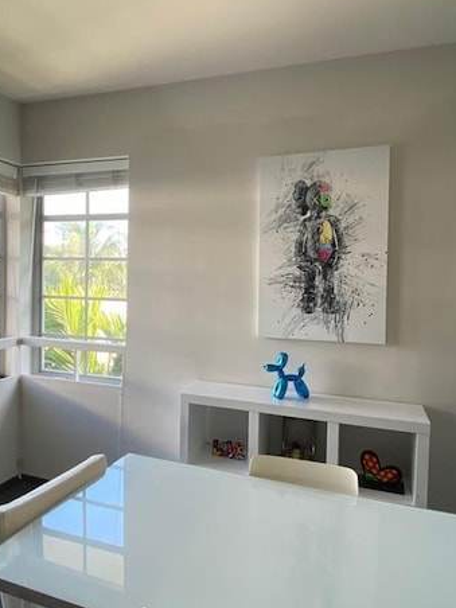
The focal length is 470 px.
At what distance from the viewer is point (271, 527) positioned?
54.2 inches

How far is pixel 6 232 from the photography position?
3025 mm

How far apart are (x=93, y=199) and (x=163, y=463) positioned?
183cm

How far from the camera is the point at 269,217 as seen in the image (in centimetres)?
254

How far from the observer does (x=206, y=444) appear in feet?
8.67

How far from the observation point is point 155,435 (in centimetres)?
281

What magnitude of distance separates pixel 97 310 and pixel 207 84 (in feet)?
4.97

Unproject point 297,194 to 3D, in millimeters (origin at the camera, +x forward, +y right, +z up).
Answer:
(2487, 349, 572)

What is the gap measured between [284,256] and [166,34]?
3.97 ft

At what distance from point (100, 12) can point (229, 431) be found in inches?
85.0

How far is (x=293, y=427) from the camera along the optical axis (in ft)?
8.30

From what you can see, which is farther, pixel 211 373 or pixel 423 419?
pixel 211 373

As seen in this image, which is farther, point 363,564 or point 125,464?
point 125,464

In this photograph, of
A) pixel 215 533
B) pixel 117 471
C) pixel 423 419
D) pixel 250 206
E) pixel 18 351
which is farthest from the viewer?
pixel 18 351

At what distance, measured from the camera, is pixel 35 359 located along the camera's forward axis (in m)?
3.14

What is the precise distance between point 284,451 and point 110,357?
122 centimetres

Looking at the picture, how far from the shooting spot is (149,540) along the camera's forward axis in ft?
4.19

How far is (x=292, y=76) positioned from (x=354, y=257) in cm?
102

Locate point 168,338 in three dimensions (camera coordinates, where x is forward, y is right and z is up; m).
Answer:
(2.78, -0.37, -0.20)

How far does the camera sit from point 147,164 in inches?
109

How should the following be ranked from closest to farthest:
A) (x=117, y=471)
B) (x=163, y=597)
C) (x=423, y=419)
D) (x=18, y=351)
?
(x=163, y=597), (x=117, y=471), (x=423, y=419), (x=18, y=351)

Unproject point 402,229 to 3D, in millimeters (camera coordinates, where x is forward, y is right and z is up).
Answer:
(2394, 841, 367)

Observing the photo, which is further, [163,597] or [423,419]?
[423,419]
